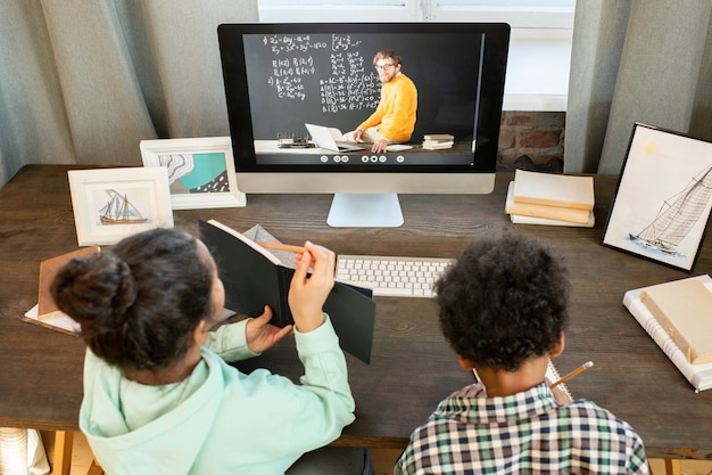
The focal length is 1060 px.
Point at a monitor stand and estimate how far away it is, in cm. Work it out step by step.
Pixel: (365, 211)
Opposite edges: (329, 211), (399, 211)
Apparent size = 399 - 329 = 70 px
True size: about 16.9 cm
Distance = focal length * true size / apparent size = 1060 * 16.9 / 70 = 255.9 cm
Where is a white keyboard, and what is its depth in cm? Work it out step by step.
Pixel: (391, 273)
Opposite edges: (337, 271), (439, 276)
Apparent size = sqrt((439 - 337)^2 + (276 - 271)^2) = 102 px
True size: about 22.6 cm
Distance = focal length * true size / apparent size = 1060 * 22.6 / 102 = 234.9 cm
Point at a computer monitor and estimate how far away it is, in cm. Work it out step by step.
Pixel: (347, 97)
Opposite edges: (229, 108), (499, 113)
Apparent size = sqrt((499 - 229)^2 + (113 - 108)^2) = 270 px
True size: about 59.7 cm
Distance = focal length * true size / apparent size = 1060 * 59.7 / 270 = 234.4 cm
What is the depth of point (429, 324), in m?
2.204
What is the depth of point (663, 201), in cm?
230.7
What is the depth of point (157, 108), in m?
2.843
